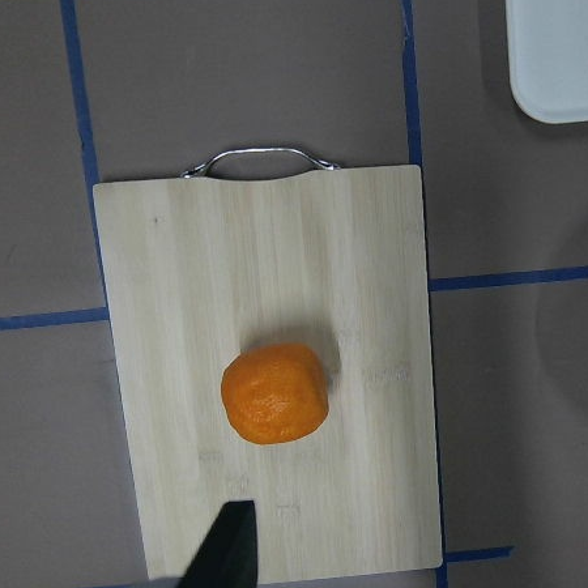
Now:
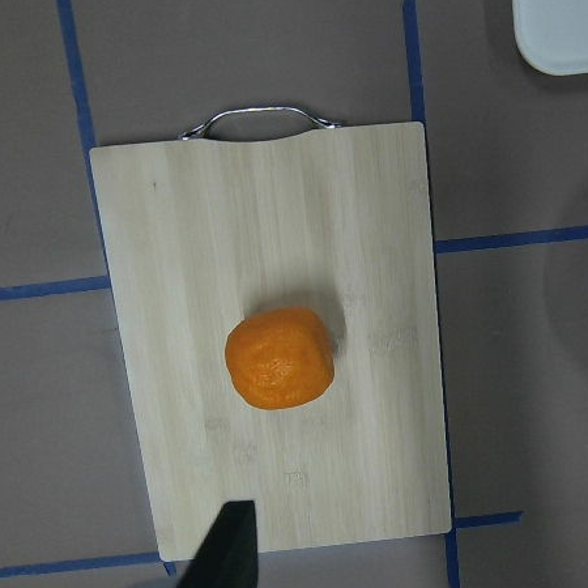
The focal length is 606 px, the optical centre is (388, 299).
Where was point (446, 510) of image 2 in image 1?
[437, 544]
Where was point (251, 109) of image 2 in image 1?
[252, 149]
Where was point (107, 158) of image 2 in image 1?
[110, 194]
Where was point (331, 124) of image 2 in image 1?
[330, 166]
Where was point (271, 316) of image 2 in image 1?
[267, 353]
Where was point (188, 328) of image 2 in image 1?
[185, 361]
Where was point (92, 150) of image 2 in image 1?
[95, 186]
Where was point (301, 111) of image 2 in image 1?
[301, 153]
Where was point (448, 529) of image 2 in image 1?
[439, 564]
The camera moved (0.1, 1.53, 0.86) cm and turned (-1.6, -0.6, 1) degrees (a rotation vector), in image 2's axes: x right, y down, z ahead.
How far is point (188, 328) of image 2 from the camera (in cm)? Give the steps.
Same point in image 1: (185, 361)
Lens distortion: small
With the camera's turn undone = (185, 361) rotated by (1.6, 0.6, -1) degrees = (193, 347)
Parallax in y = 347 - 328 = 19 px
Pixels from centre = 347 - 299 = 48 px
Depth = (focal length * move down - pixels from centre * move ahead) / parallax = (606 * 1.53 - 48 * 0.86) / 19 = (927.18 - 41.28) / 19 = 885.9 / 19 = 46.6 cm
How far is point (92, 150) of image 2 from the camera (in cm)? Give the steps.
Same point in image 1: (95, 186)
Lens distortion: small
With the camera's turn undone = (95, 186) rotated by (1.6, 0.6, -1) degrees = (99, 174)
Parallax in y = 174 - 150 = 24 px
Pixels from centre = 174 - 299 = -125 px
Depth = (focal length * move down - pixels from centre * move ahead) / parallax = (606 * 1.53 - (-125) * 0.86) / 24 = (927.18 - (-107.5)) / 24 = 1034.68 / 24 = 43.1 cm
